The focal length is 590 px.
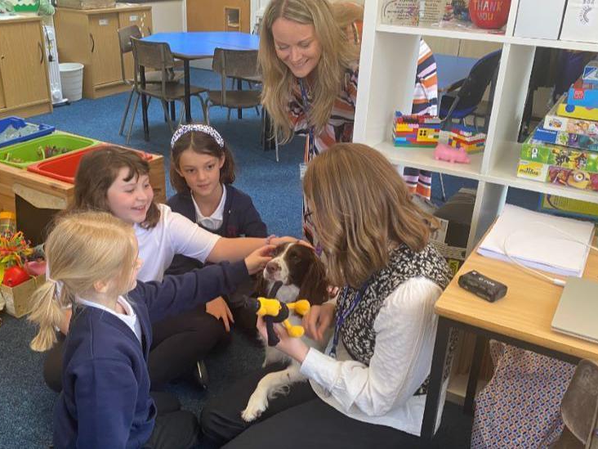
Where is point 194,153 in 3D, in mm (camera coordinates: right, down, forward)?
(-380, -259, 2144)

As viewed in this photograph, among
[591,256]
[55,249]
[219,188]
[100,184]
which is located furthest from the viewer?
[219,188]

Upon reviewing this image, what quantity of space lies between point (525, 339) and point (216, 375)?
4.31 ft

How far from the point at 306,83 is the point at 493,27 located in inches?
25.6

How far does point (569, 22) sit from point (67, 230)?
4.42 ft

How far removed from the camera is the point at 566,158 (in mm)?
1692

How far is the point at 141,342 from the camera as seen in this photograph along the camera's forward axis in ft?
4.80

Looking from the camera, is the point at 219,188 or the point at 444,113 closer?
the point at 219,188

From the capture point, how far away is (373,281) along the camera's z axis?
1.38 meters

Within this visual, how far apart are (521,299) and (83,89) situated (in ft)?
19.1

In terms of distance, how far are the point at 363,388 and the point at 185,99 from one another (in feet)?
12.2

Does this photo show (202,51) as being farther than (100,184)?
Yes

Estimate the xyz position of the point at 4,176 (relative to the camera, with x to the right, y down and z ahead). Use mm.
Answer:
(-1378, -225, 2722)

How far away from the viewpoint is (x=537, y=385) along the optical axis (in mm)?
1621

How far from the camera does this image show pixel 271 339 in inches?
56.0

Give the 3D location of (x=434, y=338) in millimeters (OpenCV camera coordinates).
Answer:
(310, 263, 1366)

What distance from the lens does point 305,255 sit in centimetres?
177

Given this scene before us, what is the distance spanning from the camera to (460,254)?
80.3 inches

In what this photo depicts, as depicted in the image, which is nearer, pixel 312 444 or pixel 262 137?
pixel 312 444

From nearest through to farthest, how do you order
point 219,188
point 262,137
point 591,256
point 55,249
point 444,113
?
point 55,249 < point 591,256 < point 219,188 < point 444,113 < point 262,137

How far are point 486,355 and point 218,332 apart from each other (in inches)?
36.2

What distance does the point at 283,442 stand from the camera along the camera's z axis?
1.45 m

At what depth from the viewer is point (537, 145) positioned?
5.64 ft
